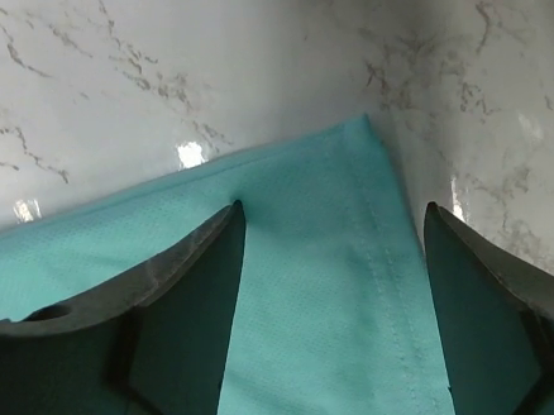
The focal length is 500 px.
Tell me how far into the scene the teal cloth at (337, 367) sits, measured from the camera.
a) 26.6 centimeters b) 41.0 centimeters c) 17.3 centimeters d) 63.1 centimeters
c
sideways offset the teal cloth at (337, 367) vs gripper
Right 0.1 centimeters
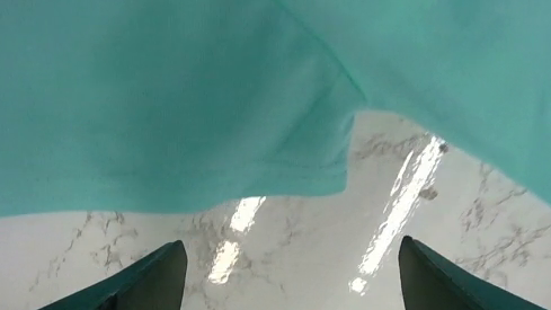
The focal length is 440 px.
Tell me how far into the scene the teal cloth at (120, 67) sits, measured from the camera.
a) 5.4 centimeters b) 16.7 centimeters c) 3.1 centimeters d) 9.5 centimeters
b
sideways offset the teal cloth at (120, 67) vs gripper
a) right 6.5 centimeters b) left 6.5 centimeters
b
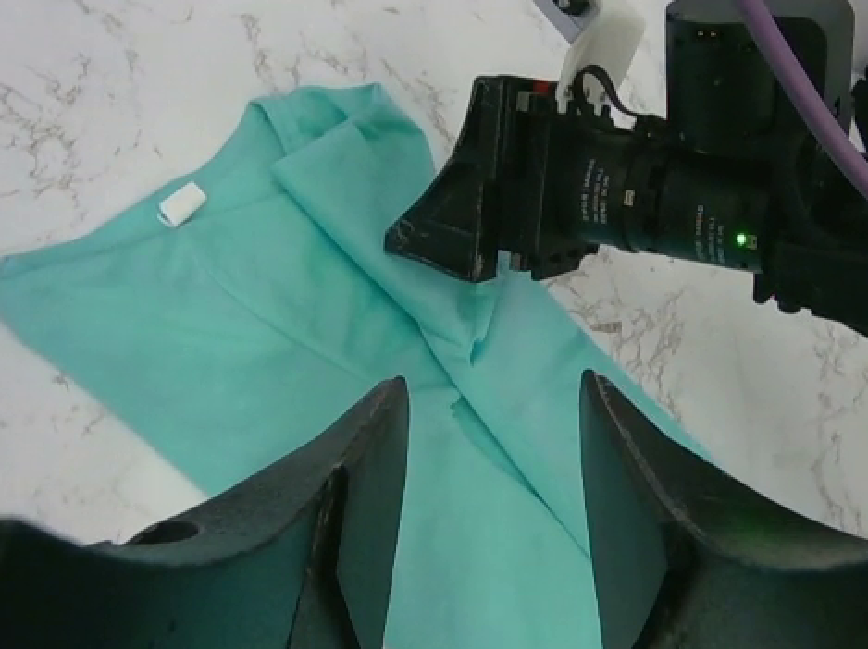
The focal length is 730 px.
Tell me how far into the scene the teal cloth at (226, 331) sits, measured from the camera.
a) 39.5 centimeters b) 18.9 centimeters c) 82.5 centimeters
a
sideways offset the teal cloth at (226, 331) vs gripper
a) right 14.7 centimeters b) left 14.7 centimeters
b
